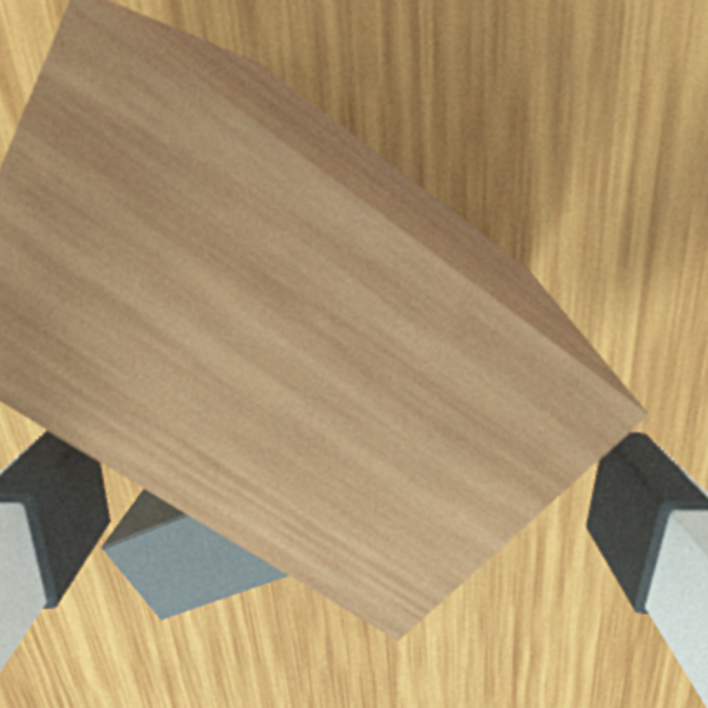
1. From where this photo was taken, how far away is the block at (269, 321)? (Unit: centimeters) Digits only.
7.3
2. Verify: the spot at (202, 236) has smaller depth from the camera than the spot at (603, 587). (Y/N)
Y
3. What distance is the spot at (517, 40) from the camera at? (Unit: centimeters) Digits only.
12.3
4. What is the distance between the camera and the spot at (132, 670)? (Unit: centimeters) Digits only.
22.4
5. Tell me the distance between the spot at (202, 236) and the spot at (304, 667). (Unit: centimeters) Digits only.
19.9
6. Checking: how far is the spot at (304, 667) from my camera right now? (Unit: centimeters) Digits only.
21.4
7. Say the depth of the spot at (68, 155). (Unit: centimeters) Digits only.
6.6
